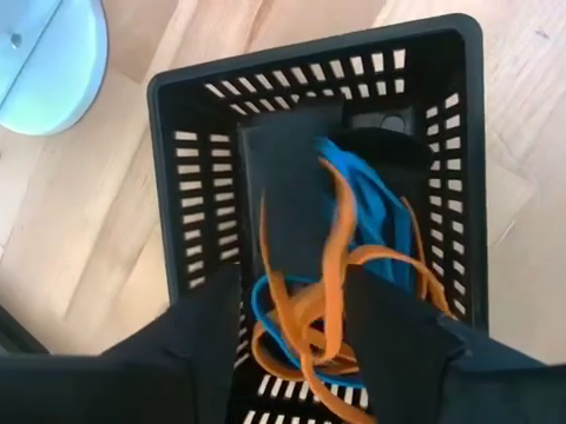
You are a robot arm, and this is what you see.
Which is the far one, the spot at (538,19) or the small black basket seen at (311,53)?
The spot at (538,19)
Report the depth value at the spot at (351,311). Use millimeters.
Roughly 98 mm
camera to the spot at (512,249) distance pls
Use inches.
Roughly 6.5 in
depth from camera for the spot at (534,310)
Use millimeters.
Roughly 165 mm
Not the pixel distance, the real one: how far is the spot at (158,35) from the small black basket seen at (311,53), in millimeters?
Roughly 113 mm
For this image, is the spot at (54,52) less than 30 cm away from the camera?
Yes
